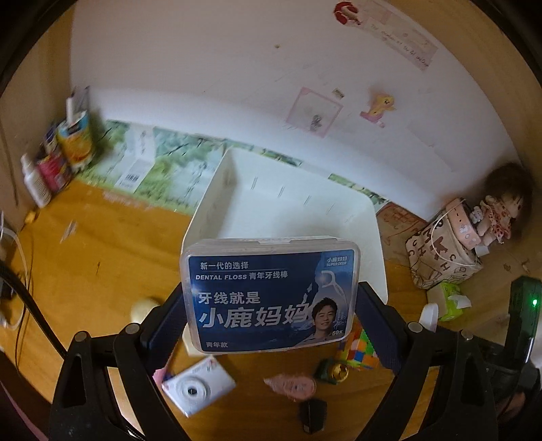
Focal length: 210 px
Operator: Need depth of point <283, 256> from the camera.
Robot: Approximately 91 mm
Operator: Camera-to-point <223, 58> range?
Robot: Approximately 233 mm
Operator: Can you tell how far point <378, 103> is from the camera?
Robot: Approximately 256 mm
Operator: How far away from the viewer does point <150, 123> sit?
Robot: Approximately 324 mm
